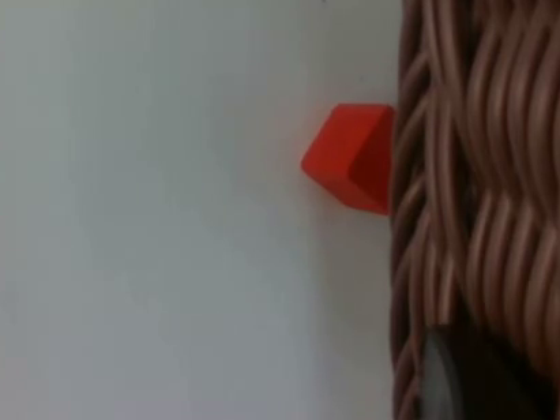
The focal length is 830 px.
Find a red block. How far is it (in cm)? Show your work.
Location: (352, 156)
Opposite edges: (344, 205), (349, 104)
Apparent span = √((349 - 344)² + (205 - 104)²) = 101 px
Real span ≈ 3.8 cm
Depth = focal length · real span / apparent span = 830 · 3.8 / 101 = 31.2 cm
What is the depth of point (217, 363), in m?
0.306
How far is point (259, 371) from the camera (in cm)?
31.3
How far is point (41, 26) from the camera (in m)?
0.276
